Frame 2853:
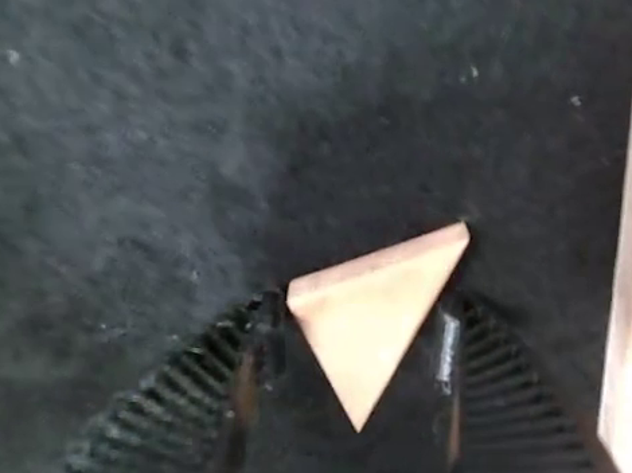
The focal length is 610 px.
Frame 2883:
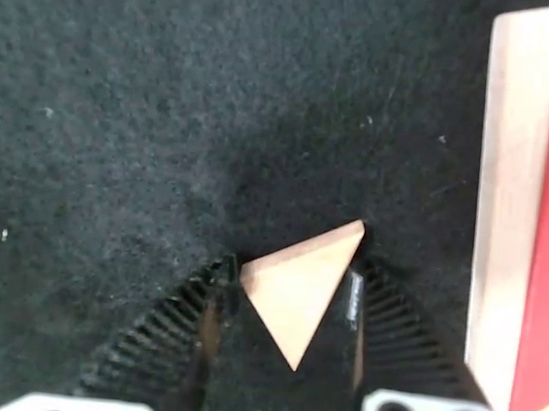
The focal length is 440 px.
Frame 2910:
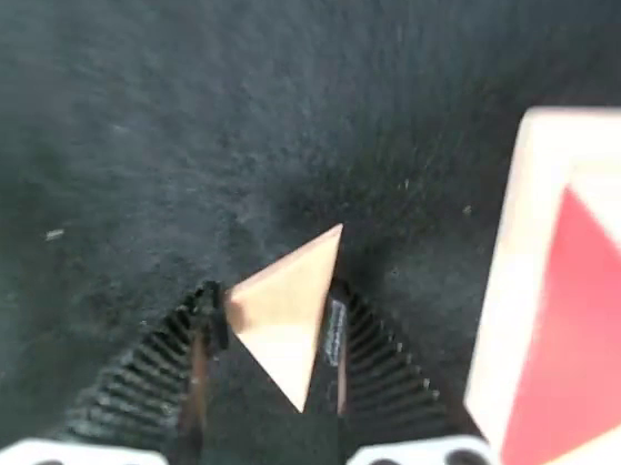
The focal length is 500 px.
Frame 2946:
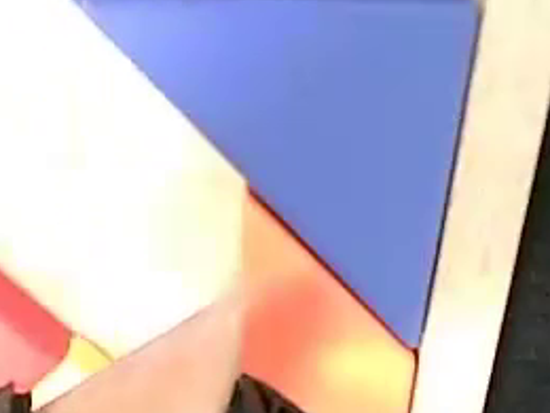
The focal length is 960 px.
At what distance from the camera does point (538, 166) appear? 13.7 centimeters
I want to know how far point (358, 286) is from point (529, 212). 2.6 centimeters
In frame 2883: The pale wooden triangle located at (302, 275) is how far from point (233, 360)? 4.2 centimeters
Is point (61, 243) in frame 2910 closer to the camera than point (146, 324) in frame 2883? no
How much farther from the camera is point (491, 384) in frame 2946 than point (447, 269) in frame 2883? 2.8 centimeters
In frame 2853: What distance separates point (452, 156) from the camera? 11.0 centimeters
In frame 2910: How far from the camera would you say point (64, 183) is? 15.2 centimeters
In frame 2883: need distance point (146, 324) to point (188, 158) 4.3 centimeters
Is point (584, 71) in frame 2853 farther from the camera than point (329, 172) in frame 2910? no
